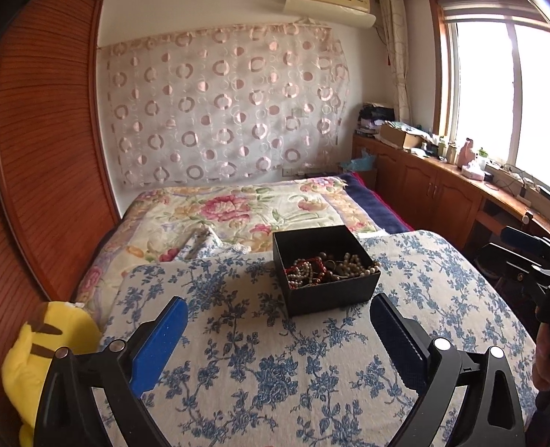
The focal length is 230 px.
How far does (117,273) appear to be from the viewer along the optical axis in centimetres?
63.9

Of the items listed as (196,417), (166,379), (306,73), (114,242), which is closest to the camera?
(196,417)

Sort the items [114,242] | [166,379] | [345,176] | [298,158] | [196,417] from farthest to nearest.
[298,158], [345,176], [114,242], [166,379], [196,417]

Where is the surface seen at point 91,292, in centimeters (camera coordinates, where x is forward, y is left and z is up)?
(54.6, 61.0, -21.7)

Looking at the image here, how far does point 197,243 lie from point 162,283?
54.4cm

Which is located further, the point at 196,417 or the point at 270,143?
the point at 270,143

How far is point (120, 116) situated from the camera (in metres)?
1.556

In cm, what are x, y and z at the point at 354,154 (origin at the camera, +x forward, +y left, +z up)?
(220.6, -82.0, 72.5)

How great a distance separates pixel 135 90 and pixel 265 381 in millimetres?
2246

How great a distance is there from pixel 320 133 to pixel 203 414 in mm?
2226

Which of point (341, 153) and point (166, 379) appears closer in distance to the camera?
point (166, 379)

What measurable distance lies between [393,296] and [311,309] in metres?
0.137

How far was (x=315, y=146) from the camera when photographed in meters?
2.107

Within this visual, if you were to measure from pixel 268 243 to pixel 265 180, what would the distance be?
141.2cm

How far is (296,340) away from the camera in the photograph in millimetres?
254

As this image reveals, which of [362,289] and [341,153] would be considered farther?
[341,153]

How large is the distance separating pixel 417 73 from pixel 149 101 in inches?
96.41

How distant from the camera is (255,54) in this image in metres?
1.593

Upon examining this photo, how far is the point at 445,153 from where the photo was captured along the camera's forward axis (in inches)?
54.12

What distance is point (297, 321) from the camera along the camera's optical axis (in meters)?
0.281

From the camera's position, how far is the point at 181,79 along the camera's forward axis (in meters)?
1.565

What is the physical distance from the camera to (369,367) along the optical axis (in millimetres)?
211

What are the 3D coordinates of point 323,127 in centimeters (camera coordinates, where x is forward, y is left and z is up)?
(202.6, -46.0, 92.7)
